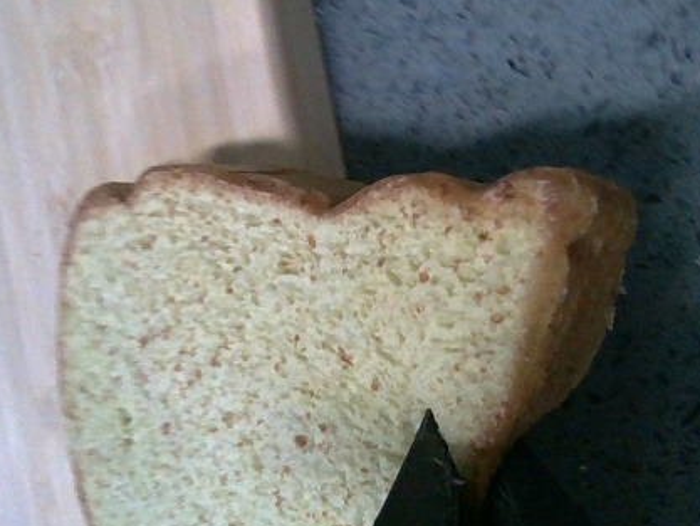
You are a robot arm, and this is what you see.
[request] Along the viewing direction, how far away is pixel <371, 0> (mm)? Number only.
[reply] 135
[request] Give me the depth of pixel <203, 273>. In mm, please. Number only.
[reply] 128
[request] Can you tell if pixel <62, 288> is more than 88 mm away from the camera? (yes/no)
[reply] Yes
[request] Estimate how far from the lens pixel <373, 133> is. In mm, please. Number only.
[reply] 138
